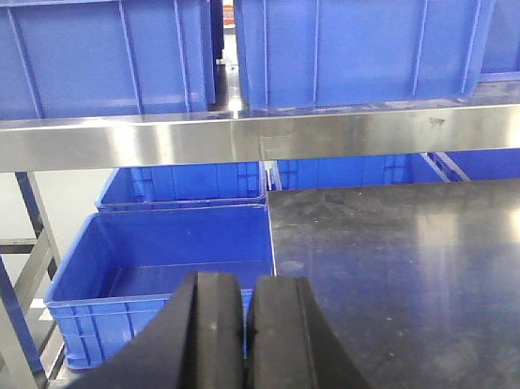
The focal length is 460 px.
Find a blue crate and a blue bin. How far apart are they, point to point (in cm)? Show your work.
Blue crate: pixel (307, 52), depth ≈ 60.5 cm
Blue bin: pixel (197, 185), depth ≈ 145.8 cm
Difference across the image ≈ 25.1 cm
Depth difference = 145.8 - 60.5 = 85.3 cm
Total distance = √(difference across the image² + depth difference²) = √(25.1² + 85.3²) = 88.9 cm
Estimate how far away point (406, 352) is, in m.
0.371
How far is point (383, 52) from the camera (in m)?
0.607
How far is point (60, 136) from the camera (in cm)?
59.6
